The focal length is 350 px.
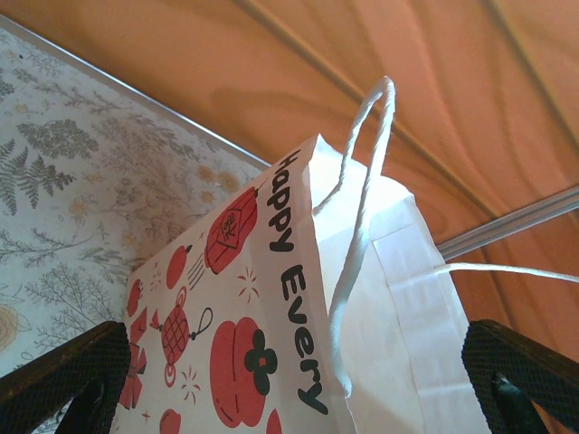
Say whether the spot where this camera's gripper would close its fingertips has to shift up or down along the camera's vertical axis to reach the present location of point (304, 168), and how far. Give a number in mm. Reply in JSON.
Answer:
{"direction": "up", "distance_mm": 57}

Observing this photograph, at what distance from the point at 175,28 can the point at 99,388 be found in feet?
1.548

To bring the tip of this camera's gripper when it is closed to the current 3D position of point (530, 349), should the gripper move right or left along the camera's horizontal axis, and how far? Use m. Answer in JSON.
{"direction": "right", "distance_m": 0.047}

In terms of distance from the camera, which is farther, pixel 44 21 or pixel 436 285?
pixel 44 21

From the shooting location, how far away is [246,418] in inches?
6.96

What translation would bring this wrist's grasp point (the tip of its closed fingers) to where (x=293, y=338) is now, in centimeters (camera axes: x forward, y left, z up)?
(6.4, 0.0, -2.3)

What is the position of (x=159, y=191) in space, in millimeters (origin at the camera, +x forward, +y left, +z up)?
(437, 162, 31)

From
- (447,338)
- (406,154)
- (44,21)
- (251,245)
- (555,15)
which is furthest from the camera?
(406,154)

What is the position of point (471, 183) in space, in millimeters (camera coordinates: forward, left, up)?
(743, -385, 68)

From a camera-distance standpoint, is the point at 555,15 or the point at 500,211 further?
the point at 500,211

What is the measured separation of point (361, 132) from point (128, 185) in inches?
15.29

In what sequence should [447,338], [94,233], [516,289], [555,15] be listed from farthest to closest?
[516,289]
[555,15]
[94,233]
[447,338]

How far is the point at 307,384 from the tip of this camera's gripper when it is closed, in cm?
6.6

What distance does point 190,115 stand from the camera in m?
0.559

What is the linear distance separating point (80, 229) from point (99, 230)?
17 millimetres

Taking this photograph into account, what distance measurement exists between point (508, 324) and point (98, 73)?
0.903m

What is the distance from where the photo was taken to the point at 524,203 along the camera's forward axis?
800 mm

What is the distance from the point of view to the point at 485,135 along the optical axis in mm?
629

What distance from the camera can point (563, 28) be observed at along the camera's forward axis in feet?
1.553

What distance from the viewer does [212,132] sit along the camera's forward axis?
1.931 feet

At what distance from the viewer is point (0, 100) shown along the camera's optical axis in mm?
353

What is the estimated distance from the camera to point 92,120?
41.6 cm

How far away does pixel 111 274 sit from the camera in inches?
13.82

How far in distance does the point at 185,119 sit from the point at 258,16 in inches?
7.46

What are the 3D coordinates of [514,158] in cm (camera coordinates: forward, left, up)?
(67.9, -43.6, 11.2)

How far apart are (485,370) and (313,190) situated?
0.365ft

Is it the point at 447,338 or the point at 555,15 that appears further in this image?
the point at 555,15
